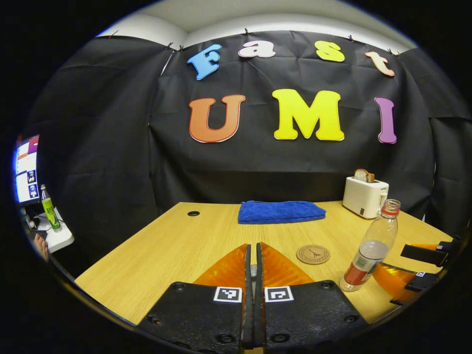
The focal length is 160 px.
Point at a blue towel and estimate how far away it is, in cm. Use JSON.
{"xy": [257, 212], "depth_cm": 57.6}
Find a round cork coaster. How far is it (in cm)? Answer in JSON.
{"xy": [312, 253], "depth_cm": 33.9}
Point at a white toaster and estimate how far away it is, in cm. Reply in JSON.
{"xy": [365, 198], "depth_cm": 49.8}
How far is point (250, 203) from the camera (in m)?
0.645
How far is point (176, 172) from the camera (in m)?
0.757
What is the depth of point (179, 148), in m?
0.717
